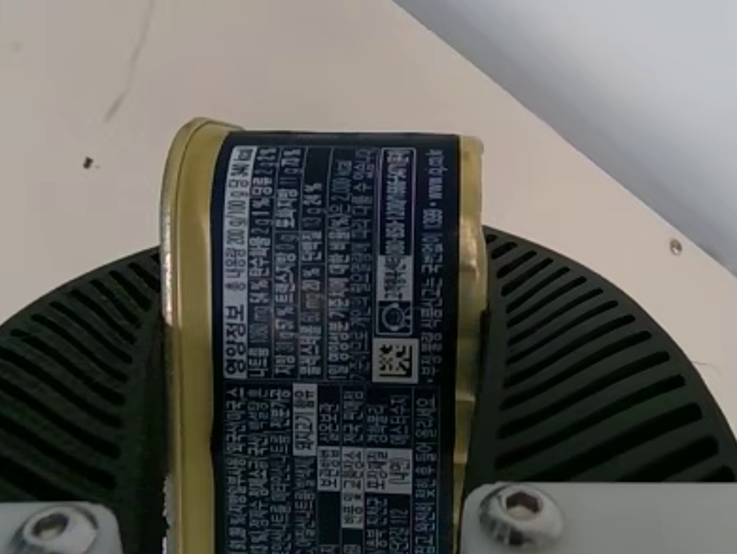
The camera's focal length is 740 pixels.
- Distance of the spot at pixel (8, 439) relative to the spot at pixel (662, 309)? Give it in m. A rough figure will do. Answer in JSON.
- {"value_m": 0.64}
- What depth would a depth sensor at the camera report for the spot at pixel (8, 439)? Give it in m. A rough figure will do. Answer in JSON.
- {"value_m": 0.09}
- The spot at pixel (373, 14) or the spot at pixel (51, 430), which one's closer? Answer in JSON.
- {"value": "spot at pixel (51, 430)"}
